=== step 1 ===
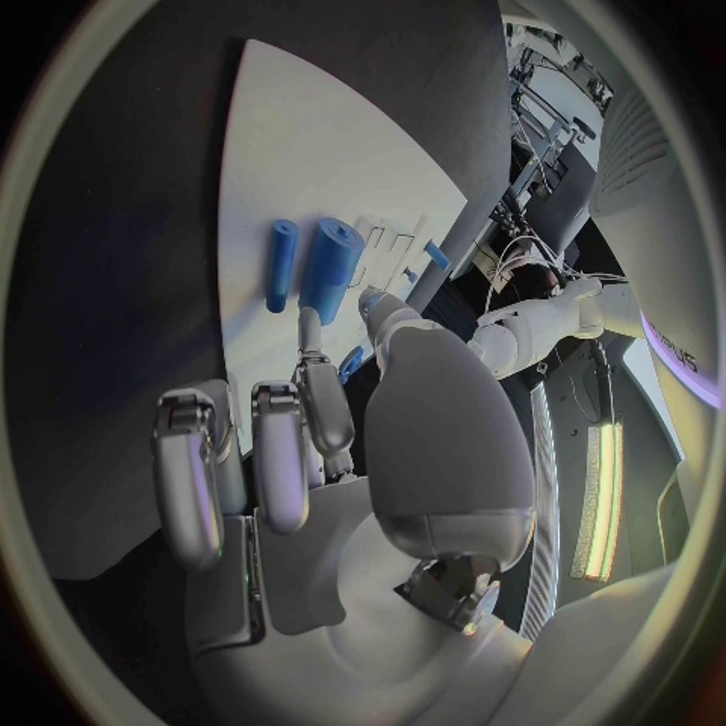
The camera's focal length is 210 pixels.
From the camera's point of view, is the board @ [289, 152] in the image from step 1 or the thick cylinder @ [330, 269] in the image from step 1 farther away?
thick cylinder

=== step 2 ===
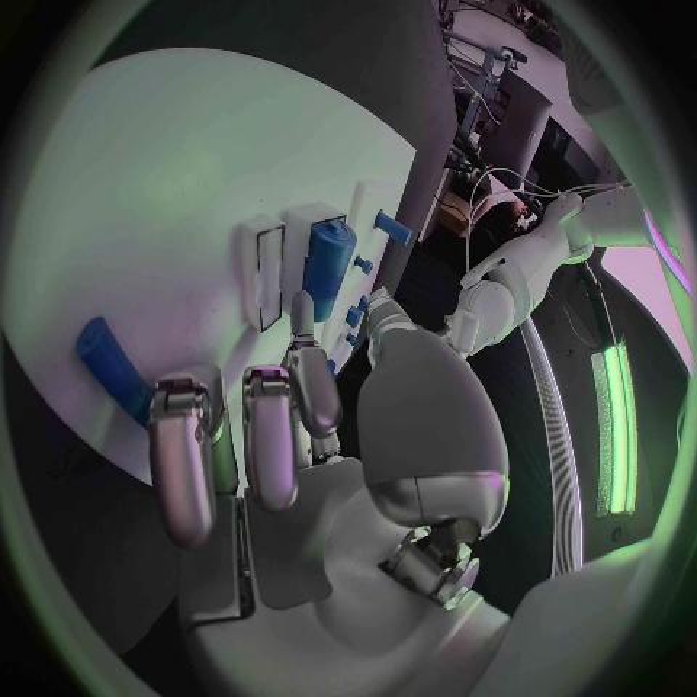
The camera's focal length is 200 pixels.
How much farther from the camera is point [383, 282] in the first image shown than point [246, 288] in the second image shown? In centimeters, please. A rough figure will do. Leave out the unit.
12

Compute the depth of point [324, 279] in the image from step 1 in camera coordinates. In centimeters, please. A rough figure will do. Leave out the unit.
13

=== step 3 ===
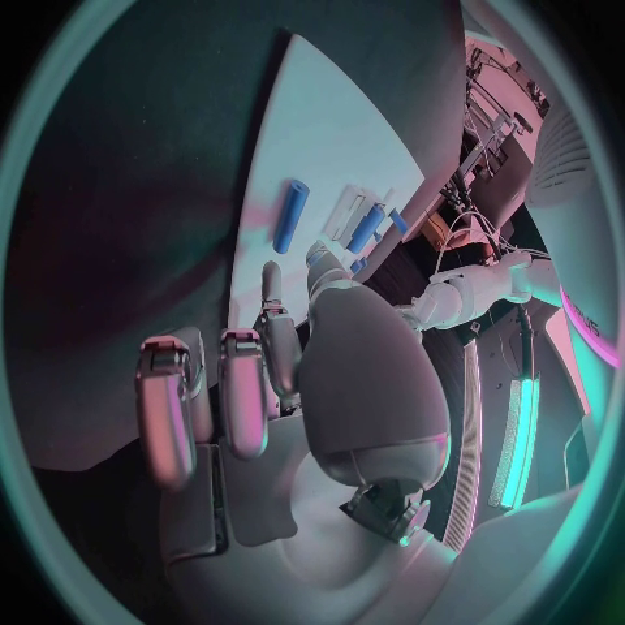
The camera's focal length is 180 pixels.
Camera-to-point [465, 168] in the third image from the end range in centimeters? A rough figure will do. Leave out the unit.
21

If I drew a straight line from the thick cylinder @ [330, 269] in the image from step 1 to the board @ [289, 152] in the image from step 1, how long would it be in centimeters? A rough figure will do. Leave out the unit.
6

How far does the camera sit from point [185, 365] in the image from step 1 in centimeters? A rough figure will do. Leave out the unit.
11

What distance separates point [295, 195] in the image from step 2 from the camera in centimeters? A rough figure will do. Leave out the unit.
10

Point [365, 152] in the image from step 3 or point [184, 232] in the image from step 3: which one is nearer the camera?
point [184, 232] in the image from step 3

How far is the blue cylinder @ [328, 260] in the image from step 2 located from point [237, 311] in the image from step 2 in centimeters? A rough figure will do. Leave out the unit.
6

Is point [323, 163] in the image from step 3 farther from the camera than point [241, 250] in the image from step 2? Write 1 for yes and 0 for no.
1

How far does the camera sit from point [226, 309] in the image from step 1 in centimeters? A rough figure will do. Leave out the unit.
11

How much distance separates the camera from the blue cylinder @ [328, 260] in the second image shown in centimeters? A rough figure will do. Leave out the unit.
12

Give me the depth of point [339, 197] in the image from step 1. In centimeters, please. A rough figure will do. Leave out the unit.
12

